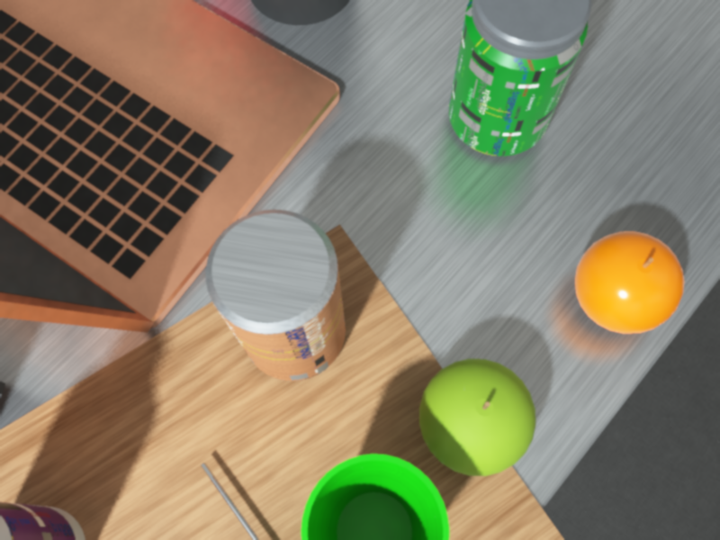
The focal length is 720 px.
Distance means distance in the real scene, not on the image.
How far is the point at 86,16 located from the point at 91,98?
7.5cm

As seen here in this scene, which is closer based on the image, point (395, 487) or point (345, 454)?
point (395, 487)

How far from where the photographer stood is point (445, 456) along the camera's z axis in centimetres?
40.1

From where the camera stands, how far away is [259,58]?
20.99 inches

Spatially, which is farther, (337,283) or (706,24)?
(706,24)

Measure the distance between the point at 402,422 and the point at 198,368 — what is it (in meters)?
0.14

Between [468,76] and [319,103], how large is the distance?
118 mm

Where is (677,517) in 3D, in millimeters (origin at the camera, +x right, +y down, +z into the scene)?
(452, 353, 1030)

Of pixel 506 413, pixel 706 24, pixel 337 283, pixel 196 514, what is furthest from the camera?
pixel 706 24

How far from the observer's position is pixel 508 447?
39.2 cm

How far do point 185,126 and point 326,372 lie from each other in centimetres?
20.3

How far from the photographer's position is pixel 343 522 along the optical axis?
0.43 metres

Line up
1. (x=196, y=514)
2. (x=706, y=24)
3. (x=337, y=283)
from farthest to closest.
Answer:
(x=706, y=24), (x=196, y=514), (x=337, y=283)

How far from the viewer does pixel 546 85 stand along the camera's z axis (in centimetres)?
43.3

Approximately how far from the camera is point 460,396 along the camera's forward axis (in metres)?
0.40

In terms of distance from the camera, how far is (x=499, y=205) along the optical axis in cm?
50.2

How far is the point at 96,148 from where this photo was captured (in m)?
0.51

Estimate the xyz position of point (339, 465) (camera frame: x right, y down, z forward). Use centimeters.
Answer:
(-1.0, 9.7, 35.7)

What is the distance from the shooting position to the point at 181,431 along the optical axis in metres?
0.45

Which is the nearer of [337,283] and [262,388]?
[337,283]

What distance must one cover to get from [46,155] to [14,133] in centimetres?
3.1

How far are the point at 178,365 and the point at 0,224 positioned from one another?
14.4 cm

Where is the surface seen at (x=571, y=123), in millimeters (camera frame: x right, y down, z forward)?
(153, -106, 524)
